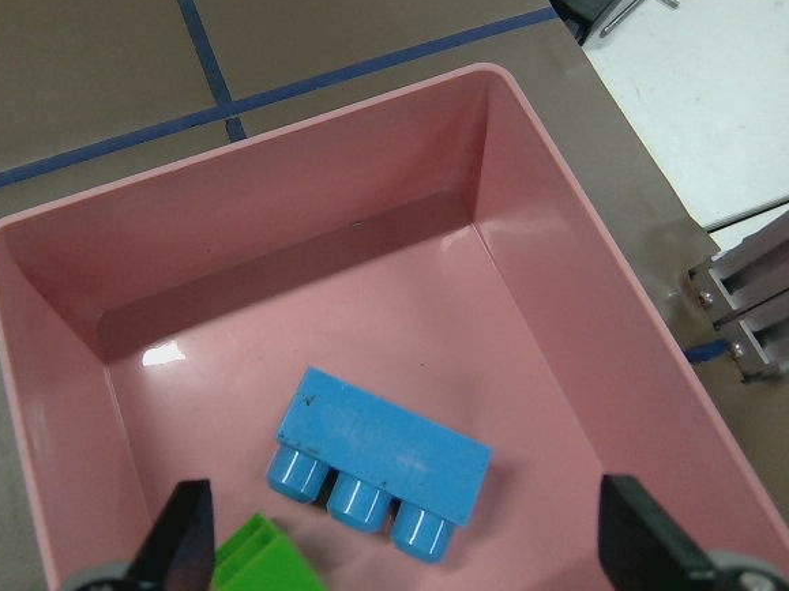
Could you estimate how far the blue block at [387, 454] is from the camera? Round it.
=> 11in
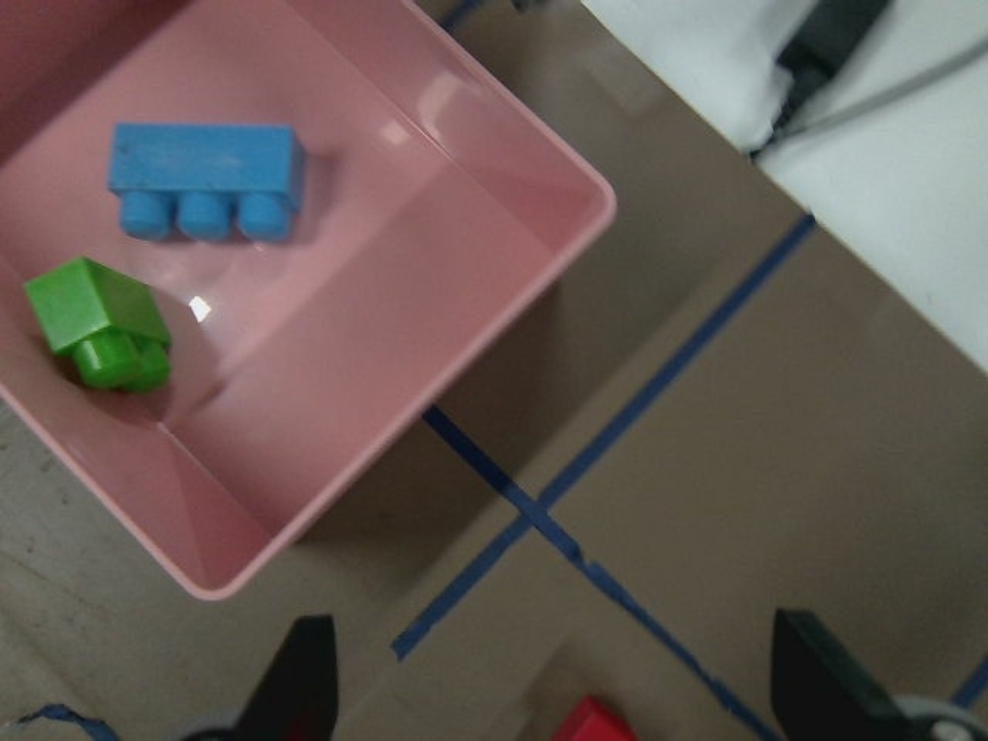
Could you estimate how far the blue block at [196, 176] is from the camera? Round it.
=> 15in
